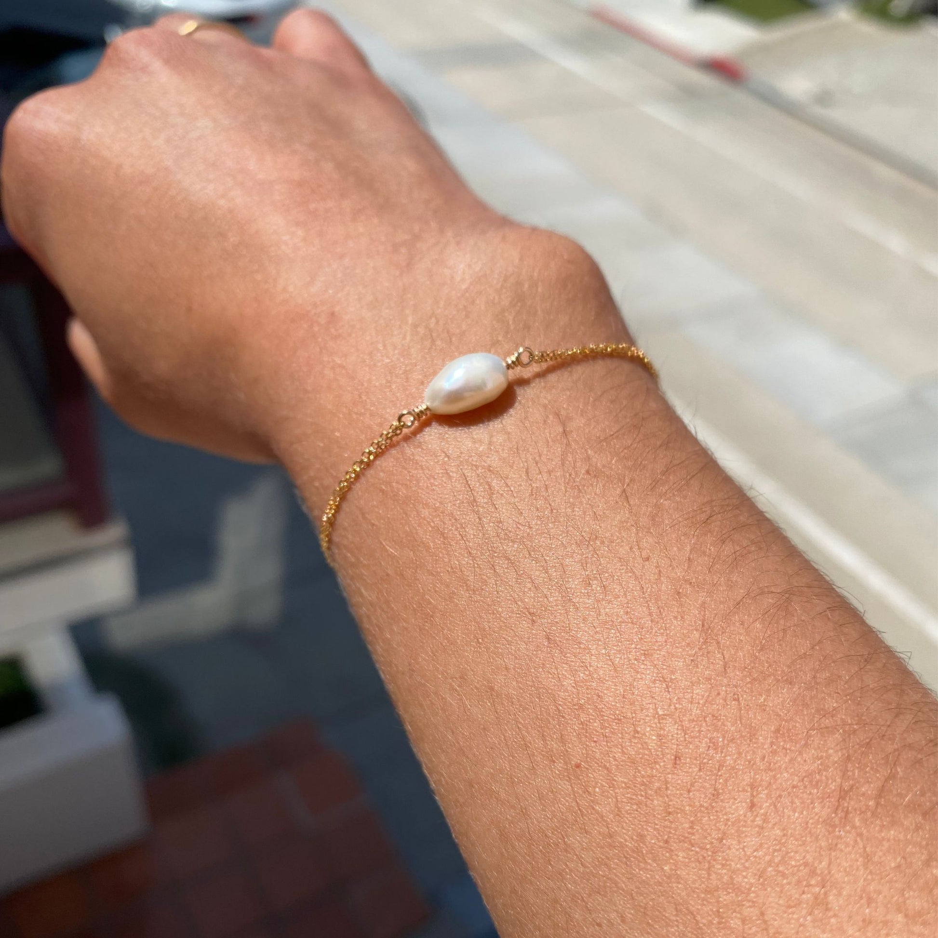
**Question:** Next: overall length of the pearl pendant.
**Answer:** 0.013 m.

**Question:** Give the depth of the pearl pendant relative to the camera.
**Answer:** 0.208 m.

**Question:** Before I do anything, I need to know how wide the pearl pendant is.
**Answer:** 0.008 m.

